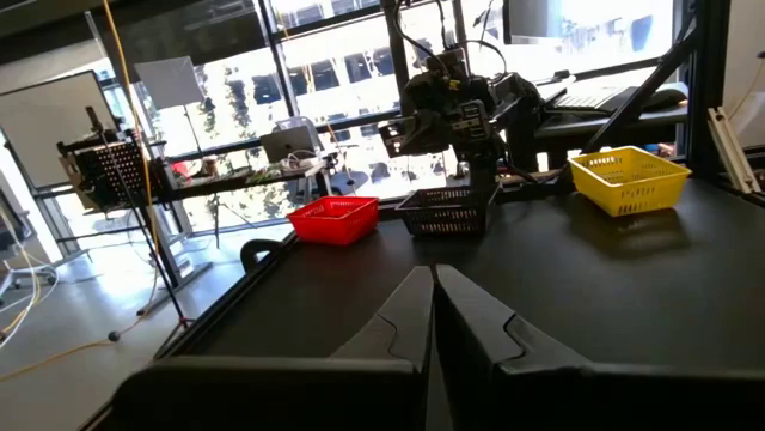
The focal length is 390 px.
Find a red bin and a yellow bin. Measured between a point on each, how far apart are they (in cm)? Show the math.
Red bin: pixel (336, 220), depth ~ 67.2 cm
Yellow bin: pixel (647, 190), depth ~ 54.6 cm
Difference across the image ~ 46.0 cm
Depth difference = 67.2 - 54.6 = 12.6 cm
Distance = sqrt(difference across the image**2 + depth difference**2) = sqrt(46.0**2 + 12.6**2) = 47.7 cm
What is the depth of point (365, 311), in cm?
47.7
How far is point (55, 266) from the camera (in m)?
3.727
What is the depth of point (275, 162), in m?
2.512
